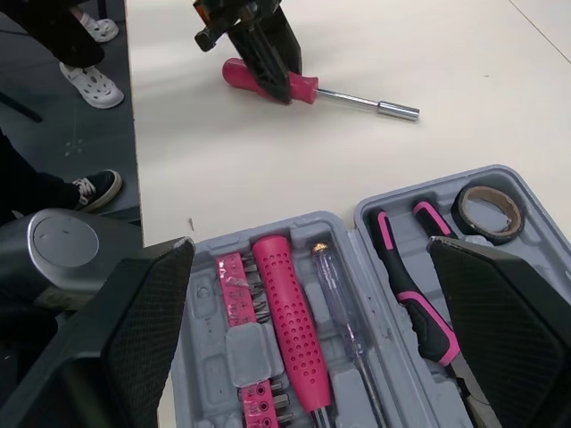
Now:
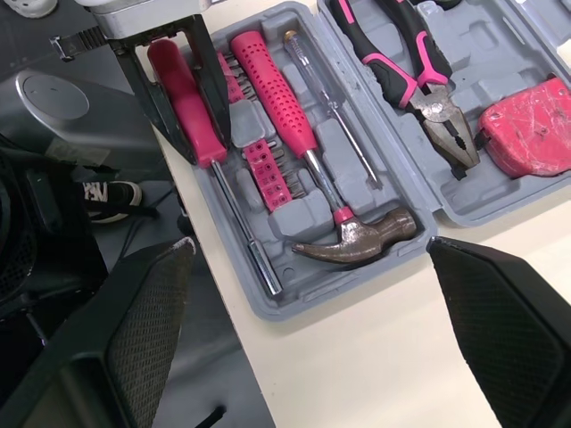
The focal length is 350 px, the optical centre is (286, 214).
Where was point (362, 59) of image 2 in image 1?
[397, 294]
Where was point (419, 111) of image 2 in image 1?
[462, 380]
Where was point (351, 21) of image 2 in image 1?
[390, 247]
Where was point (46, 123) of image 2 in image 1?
[45, 272]
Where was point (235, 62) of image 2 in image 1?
[254, 268]
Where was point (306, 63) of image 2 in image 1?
[333, 287]
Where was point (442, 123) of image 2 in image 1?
[491, 406]
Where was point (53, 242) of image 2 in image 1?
out of view
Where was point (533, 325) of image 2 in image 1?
on the gripper
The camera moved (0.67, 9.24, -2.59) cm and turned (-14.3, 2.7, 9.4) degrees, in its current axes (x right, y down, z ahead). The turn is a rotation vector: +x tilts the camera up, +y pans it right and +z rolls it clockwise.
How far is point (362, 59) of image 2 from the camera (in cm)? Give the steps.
In image 1: (397, 294)
Lens distortion: small
With the camera's turn undone = (397, 294) rotated by (14.3, -2.7, -9.4) degrees = (381, 188)
Shift in y = 188 - 59 = 129 px
Pixels from centre = 188 - 214 = -26 px
Depth = (focal length * move down - pixels from centre * move ahead) / shift = (350 * 9.24 - (-26) * (-2.59)) / 129 = (3234 - 67.34) / 129 = 3166.66 / 129 = 24.5 cm
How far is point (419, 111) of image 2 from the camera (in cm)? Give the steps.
In image 1: (462, 380)
Lens distortion: small
With the camera's turn undone = (462, 380) rotated by (14.3, -2.7, -9.4) degrees = (446, 254)
Shift in y = 254 - 111 = 143 px
Pixels from centre = 254 - 214 = 40 px
Depth = (focal length * move down - pixels from centre * move ahead) / shift = (350 * 9.24 - 40 * (-2.59)) / 143 = (3234 - (-103.6)) / 143 = 3337.6 / 143 = 23.3 cm
